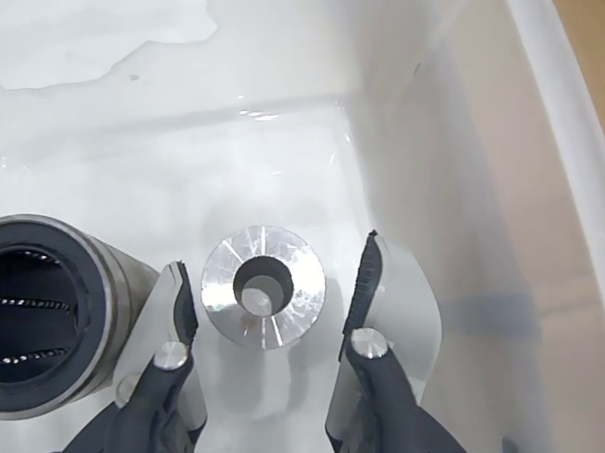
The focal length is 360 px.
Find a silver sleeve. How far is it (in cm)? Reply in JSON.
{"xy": [299, 280], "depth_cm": 10.9}
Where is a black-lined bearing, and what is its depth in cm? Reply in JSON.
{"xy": [17, 316], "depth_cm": 10.4}
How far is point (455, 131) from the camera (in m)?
0.103
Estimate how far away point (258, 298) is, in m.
0.116
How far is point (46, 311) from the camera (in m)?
0.116
